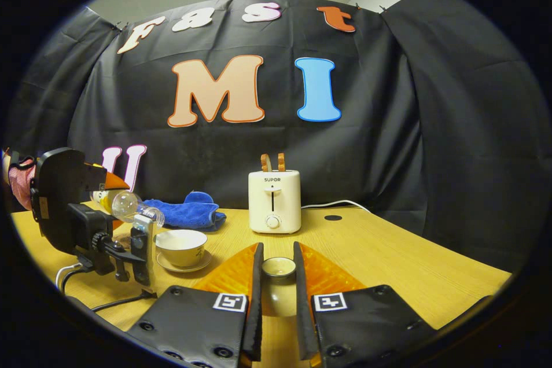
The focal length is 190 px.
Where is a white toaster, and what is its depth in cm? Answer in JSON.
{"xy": [273, 184], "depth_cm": 43.1}
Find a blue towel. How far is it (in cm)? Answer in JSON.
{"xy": [194, 215], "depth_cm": 44.7}
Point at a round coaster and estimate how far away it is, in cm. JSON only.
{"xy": [162, 261], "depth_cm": 22.0}
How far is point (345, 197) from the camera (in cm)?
68.0
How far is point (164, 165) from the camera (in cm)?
67.7
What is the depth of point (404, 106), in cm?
59.9
